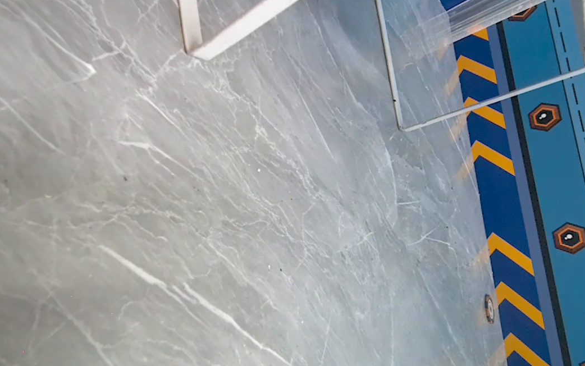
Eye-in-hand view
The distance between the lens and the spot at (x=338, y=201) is 28.7 centimeters.
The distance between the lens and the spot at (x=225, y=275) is 18.1 centimeters.
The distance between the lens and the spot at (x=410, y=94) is 47.8 centimeters.
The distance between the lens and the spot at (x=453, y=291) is 46.5 centimeters.
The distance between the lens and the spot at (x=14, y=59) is 12.6 centimeters.
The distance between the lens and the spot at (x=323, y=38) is 32.2 centimeters.
